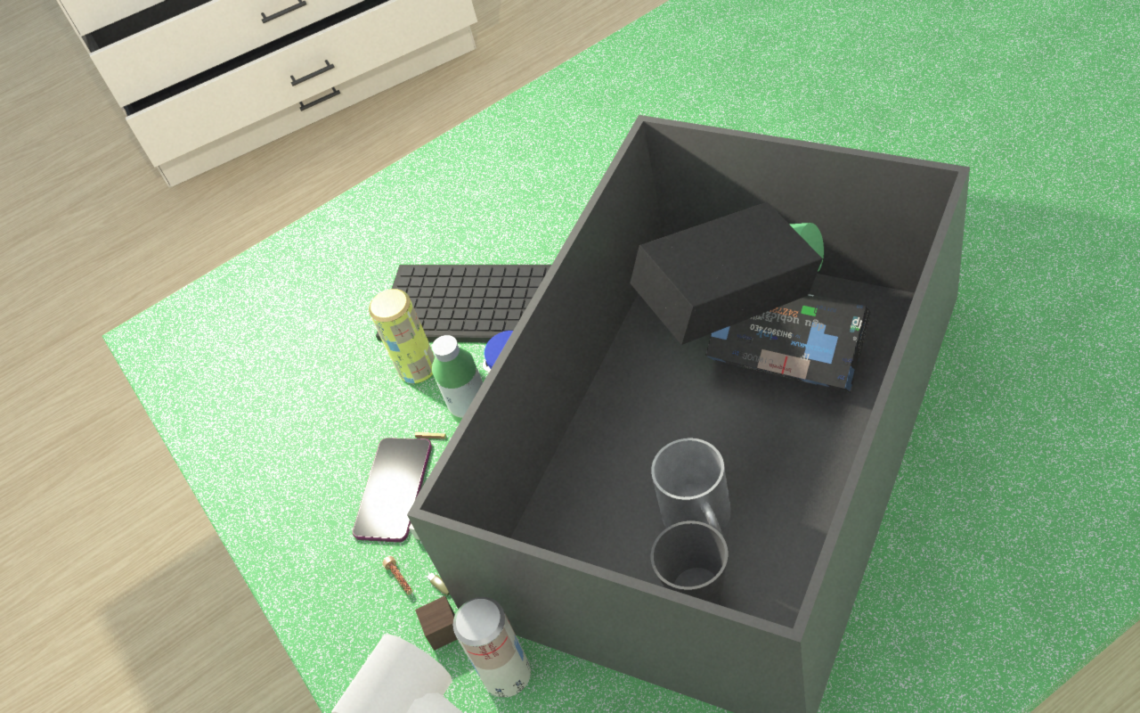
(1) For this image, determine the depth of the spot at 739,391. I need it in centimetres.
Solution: About 148 cm from the camera.
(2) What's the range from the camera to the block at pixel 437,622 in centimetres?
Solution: It's 132 cm away.
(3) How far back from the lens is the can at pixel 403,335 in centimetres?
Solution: It's about 151 cm away.
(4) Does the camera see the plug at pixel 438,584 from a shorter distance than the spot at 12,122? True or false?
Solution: true
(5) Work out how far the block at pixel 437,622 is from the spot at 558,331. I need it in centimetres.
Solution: Somewhere around 35 cm.
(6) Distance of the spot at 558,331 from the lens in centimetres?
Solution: The depth is 141 cm.
